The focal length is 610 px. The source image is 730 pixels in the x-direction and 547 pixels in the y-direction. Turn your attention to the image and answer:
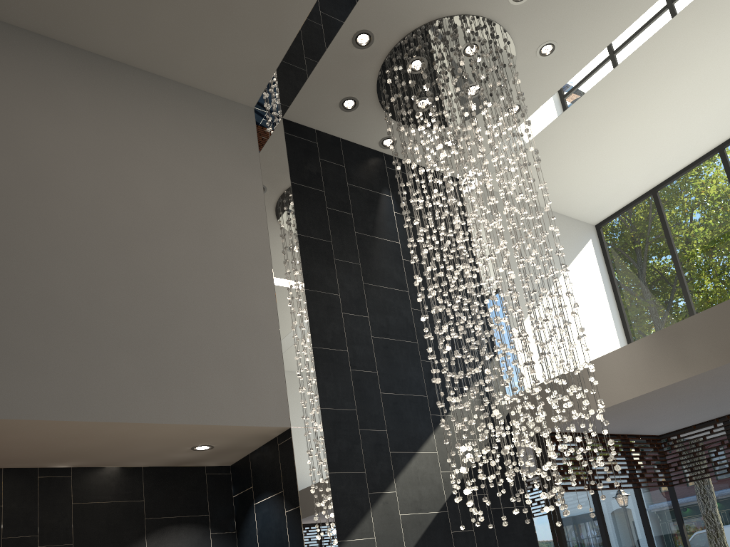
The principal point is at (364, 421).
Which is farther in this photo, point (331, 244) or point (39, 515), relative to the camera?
point (331, 244)

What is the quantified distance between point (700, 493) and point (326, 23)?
647 centimetres

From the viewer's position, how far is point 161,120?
515 cm

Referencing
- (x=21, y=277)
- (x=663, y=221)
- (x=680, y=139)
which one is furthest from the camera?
(x=663, y=221)

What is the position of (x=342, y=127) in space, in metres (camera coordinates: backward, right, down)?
(-6.18, -0.23, -2.96)

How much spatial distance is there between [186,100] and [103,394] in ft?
9.43

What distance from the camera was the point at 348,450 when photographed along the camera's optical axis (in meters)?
5.20

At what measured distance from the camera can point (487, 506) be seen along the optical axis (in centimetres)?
591

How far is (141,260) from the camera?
15.3ft

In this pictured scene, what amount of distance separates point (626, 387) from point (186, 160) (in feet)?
14.5

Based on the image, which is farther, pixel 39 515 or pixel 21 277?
pixel 39 515

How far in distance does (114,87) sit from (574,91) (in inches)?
171

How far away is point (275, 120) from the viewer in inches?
232

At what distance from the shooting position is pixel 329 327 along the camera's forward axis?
549cm

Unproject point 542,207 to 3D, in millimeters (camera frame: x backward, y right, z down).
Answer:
(-8089, 2331, -2811)

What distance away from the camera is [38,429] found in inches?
162

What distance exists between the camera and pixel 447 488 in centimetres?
569

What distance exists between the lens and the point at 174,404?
447 cm

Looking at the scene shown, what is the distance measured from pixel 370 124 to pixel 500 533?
4272mm

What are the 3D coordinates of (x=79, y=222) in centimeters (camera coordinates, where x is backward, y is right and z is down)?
(-448, -208, -145)

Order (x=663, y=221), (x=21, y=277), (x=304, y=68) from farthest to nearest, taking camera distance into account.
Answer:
1. (x=663, y=221)
2. (x=304, y=68)
3. (x=21, y=277)

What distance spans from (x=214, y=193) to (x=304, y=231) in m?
0.86

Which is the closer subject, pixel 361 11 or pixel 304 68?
pixel 361 11
